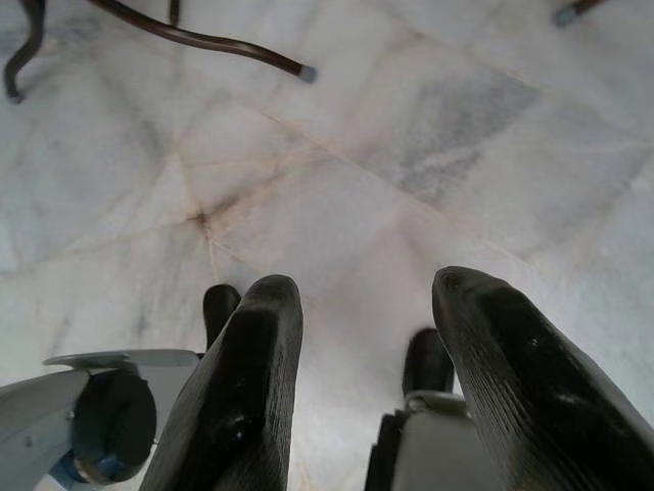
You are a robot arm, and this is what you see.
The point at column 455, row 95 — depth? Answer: 68.0cm
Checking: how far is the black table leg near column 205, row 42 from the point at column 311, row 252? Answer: 37.4cm
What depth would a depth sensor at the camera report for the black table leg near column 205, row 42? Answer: 64.9cm
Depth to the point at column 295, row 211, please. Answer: 69.9cm
